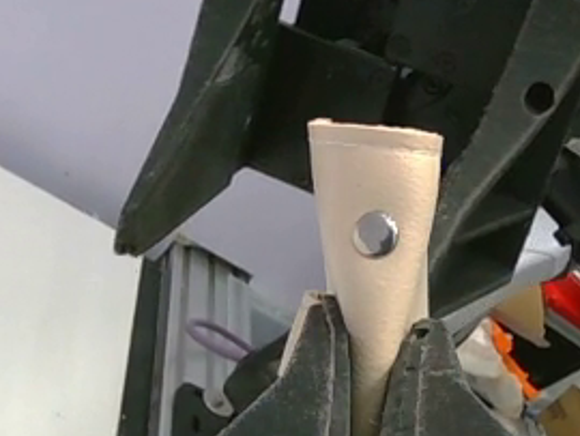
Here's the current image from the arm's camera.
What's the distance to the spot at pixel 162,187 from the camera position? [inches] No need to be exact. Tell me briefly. 9 inches, roughly.
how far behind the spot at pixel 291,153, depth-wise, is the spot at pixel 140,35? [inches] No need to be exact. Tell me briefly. 19 inches behind.
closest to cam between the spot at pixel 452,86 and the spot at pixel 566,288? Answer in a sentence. The spot at pixel 452,86 is closer to the camera.
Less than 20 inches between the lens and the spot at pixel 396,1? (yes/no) Yes
